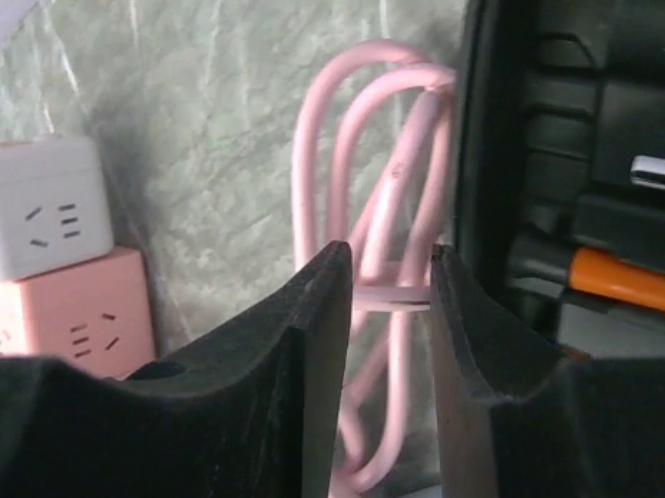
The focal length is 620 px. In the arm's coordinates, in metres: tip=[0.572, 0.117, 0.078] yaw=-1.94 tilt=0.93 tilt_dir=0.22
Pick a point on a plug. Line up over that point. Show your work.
Plug: at (19, 192)
Where the gripper would land: (448, 233)
Gap right in the image ≈ -0.205 m
Gap up in the image ≈ -0.005 m, ignoring height (the point only appears above the landing spot because of the viewpoint)
Image right, in the arm's axes = (cos(yaw), sin(yaw)) = (cos(-1.94), sin(-1.94)) = (-0.361, -0.933)
Image up, in the arm's axes = (-sin(yaw), cos(yaw)) = (0.933, -0.361)
Move = gap right × image right + gap up × image up = -0.205 × (-0.361, -0.933) + (-0.005) × (0.933, -0.361) = (0.069, 0.193) m
Target = tip + move = (0.572, 0.117) + (0.069, 0.193) = (0.641, 0.310) m
Length of the move = √(0.069² + 0.193²) = 0.205 m
Lined up already (within 0.02 m)? 0.205 ≥ 0.02, so no
